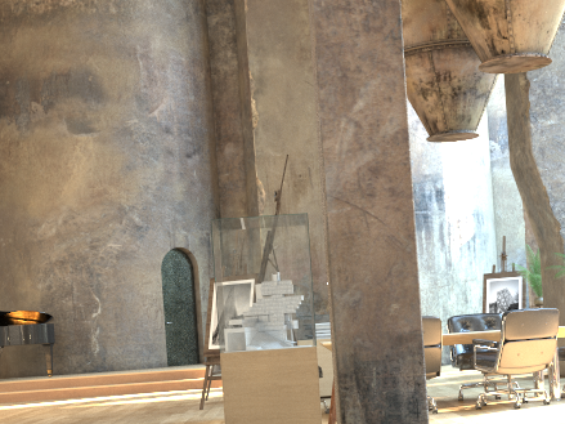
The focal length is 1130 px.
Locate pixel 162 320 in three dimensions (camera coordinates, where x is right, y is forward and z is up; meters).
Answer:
(-2.28, 21.59, -2.07)

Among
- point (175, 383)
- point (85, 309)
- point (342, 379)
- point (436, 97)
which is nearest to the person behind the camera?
point (342, 379)

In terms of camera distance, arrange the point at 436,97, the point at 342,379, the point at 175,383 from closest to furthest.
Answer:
the point at 342,379 → the point at 436,97 → the point at 175,383

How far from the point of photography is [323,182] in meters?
8.04

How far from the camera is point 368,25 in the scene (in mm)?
8055

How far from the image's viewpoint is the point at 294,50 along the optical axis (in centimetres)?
1514

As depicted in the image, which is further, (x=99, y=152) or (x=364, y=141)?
(x=99, y=152)

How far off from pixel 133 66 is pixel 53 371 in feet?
19.5

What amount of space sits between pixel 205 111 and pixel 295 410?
54.8ft

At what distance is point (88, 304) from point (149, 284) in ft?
3.98

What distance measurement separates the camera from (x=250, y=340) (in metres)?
28.3

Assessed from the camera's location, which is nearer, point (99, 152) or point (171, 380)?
point (171, 380)

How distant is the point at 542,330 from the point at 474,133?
7663 mm

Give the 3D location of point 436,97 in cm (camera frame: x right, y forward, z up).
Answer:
(232, 1714, 170)

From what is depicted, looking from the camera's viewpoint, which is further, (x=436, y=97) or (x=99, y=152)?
(x=99, y=152)

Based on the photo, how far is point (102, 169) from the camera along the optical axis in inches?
849

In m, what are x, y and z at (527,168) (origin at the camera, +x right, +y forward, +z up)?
(3.23, 14.93, 0.57)

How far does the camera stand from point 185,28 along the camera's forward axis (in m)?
22.9

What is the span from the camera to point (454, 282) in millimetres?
21657

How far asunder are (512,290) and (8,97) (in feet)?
34.3

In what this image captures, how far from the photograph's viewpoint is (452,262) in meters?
21.7

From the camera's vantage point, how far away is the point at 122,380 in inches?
745

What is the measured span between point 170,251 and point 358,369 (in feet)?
47.9
